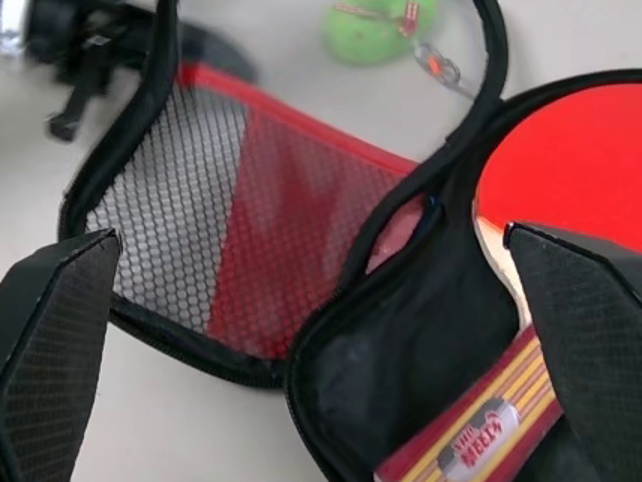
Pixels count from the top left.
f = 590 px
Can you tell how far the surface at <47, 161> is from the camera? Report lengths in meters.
Looks like 0.286 m.

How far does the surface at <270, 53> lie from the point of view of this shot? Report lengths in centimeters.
Somewhere near 33.4 cm.

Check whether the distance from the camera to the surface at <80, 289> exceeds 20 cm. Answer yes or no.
No.

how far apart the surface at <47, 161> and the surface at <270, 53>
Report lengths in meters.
About 0.138 m.

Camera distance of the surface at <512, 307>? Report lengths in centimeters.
Roughly 24.4 cm from the viewpoint.

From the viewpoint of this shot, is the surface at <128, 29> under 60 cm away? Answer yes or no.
Yes.

